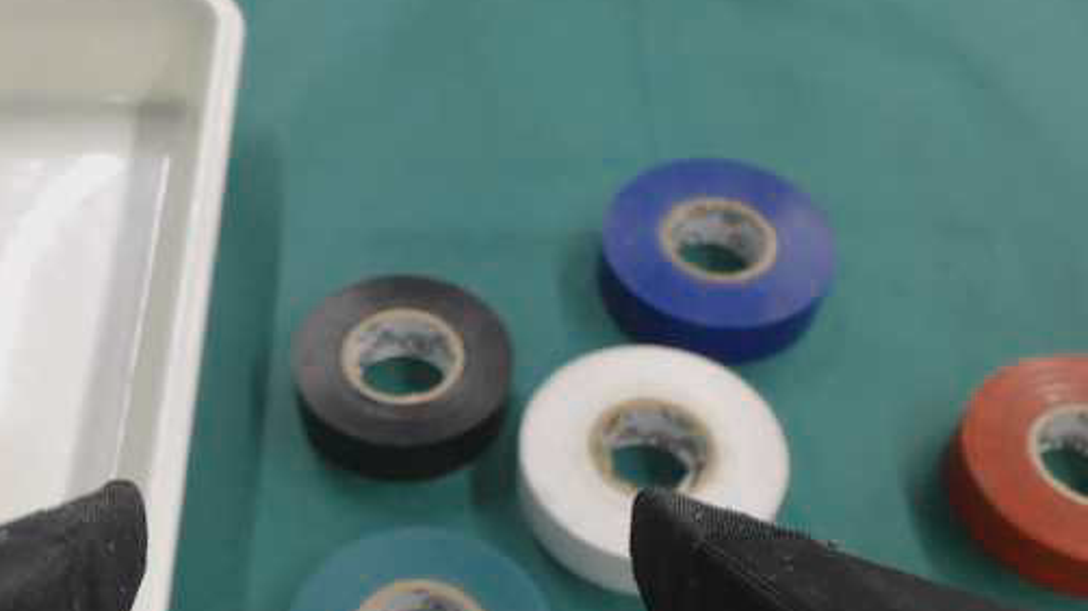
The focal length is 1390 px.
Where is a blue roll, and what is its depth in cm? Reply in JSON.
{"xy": [744, 308], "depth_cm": 43.4}
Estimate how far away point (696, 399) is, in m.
0.412
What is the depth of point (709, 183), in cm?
46.7
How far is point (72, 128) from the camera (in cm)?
50.6
